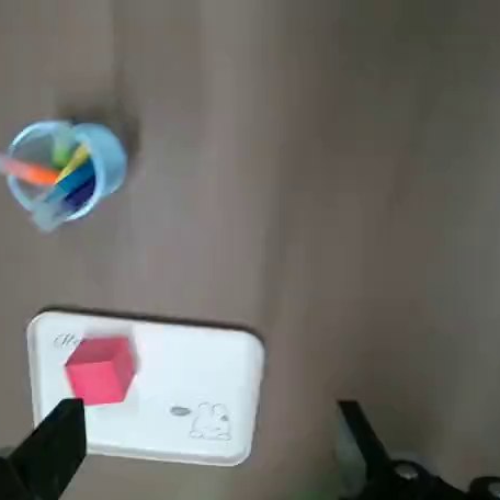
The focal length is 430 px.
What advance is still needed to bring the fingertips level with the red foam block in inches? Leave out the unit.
13.2
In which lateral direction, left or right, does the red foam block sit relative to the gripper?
left
